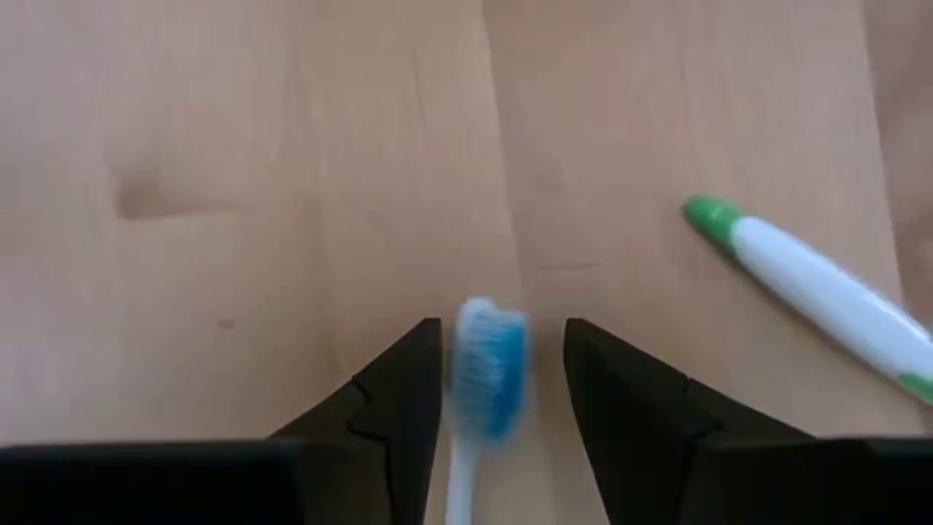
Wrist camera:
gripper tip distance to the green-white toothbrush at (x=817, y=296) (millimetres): 74
